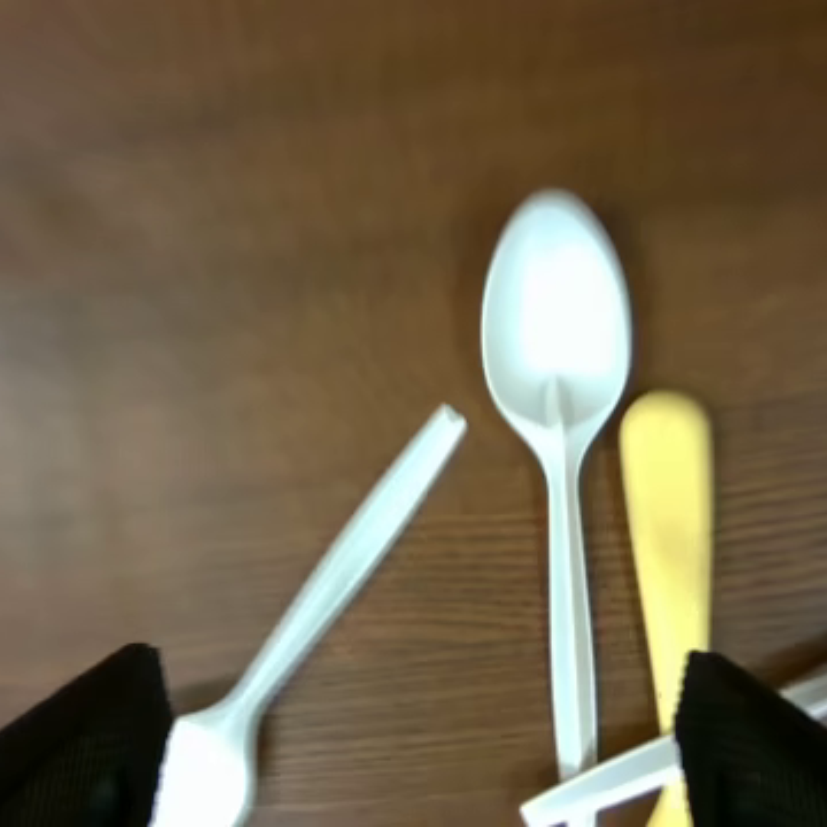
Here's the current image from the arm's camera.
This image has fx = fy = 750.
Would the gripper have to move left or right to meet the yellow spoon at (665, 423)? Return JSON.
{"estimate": "right"}
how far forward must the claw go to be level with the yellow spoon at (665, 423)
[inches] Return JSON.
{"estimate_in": 4.0}
